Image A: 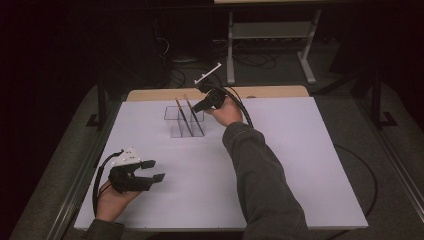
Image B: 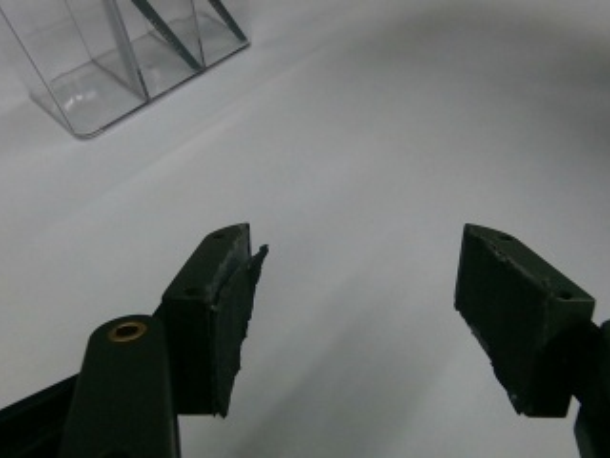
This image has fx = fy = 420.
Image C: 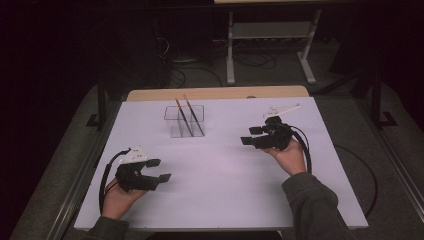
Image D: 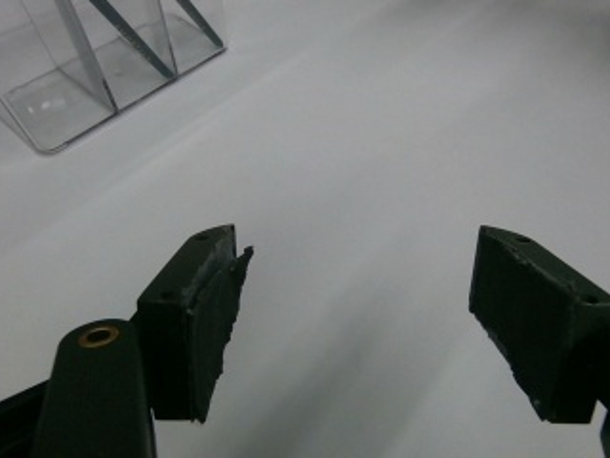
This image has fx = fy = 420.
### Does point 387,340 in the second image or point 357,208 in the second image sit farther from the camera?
The farther one is point 357,208 in the second image.

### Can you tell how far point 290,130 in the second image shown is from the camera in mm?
The depth is 238 mm.

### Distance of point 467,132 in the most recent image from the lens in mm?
235 mm.

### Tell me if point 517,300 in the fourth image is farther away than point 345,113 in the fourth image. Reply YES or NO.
NO

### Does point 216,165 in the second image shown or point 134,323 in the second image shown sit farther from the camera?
It's point 216,165 in the second image shown.

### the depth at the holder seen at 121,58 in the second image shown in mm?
215 mm from the camera.

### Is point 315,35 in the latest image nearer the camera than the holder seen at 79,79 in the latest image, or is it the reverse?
The holder seen at 79,79 in the latest image is nearer.

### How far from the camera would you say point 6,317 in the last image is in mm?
Estimated at 170 mm.

